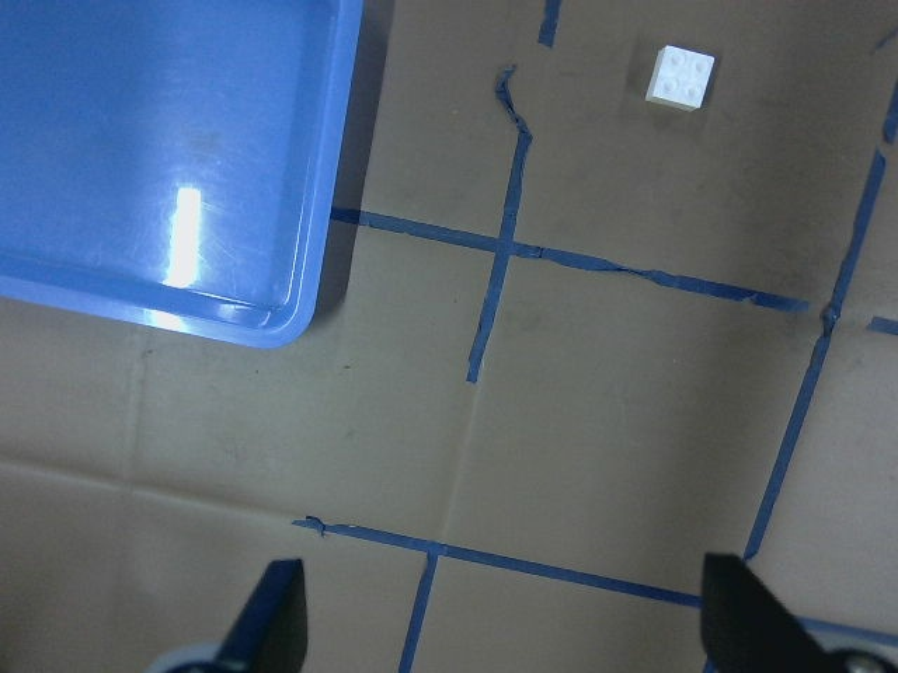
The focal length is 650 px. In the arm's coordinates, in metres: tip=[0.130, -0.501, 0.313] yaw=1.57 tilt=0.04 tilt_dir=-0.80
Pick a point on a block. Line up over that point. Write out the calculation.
Block: pixel (681, 76)
Going straight down, the gripper lands at: (483, 354)
Gap right in the image ≈ 0.128 m
Gap up in the image ≈ 0.182 m
Image right, in the arm's axes = (cos(yaw), sin(yaw)) = (cos(1.57), sin(1.57)) = (0.001, 1.000)
Image up, in the arm's axes = (-sin(yaw), cos(yaw)) = (-1.000, 0.001)
Move = gap right × image right + gap up × image up = 0.128 × (0.001, 1.000) + 0.182 × (-1.000, 0.001) = (-0.182, 0.128) m
New position = tip + move = (0.130, -0.501) + (-0.182, 0.128) = (-0.052, -0.373) m
Distance to move = √((-0.182)² + 0.128²) = 0.223 m
Lined up before the move (within 0.02 m)? 0.223 ≥ 0.02, so no
